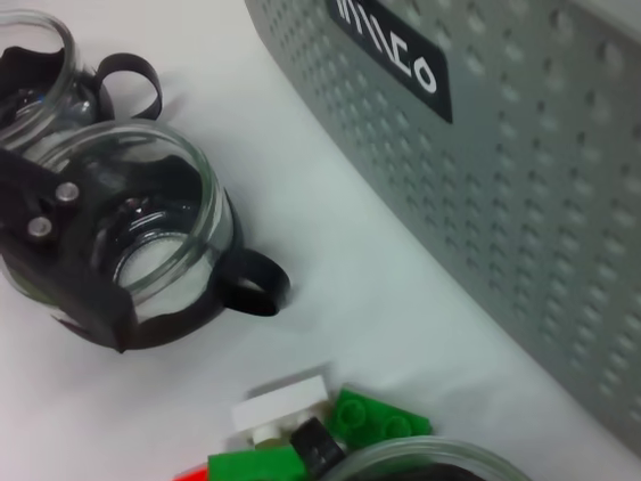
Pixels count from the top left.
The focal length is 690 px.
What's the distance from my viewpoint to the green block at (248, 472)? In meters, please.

0.215 m

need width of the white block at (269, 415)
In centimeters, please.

1.3 cm

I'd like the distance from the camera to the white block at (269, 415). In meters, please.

0.222 m

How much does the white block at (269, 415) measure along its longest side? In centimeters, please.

3.2 cm

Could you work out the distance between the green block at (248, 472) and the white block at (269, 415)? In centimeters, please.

1.8 cm

